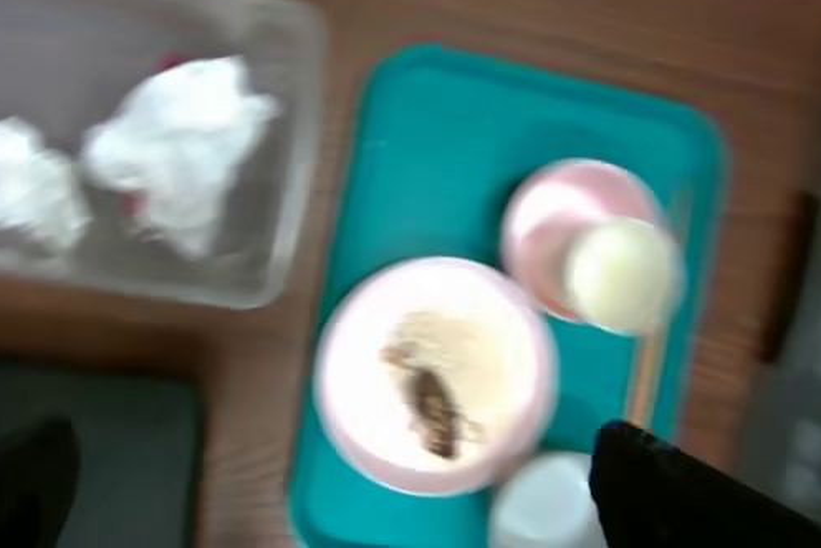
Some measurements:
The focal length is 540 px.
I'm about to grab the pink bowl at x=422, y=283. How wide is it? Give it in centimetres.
Around 19.2 cm across.
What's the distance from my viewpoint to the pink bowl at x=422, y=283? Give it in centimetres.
Its depth is about 42.2 cm.
